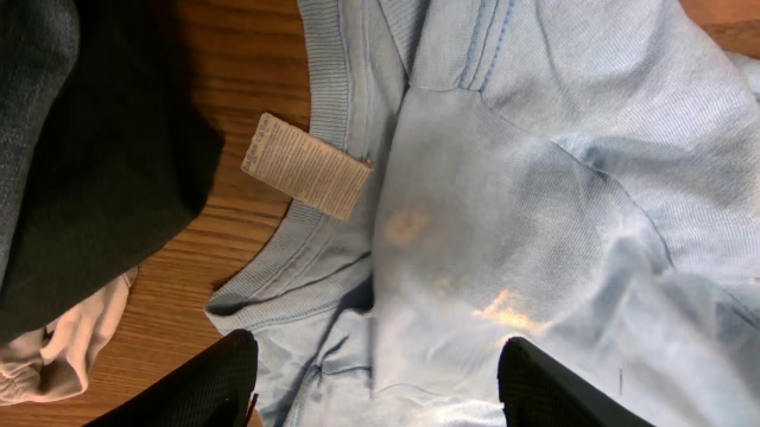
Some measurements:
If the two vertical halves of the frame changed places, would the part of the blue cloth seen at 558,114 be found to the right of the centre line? no
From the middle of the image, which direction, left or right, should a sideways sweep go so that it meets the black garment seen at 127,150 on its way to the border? left
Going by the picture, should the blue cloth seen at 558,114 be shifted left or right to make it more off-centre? right
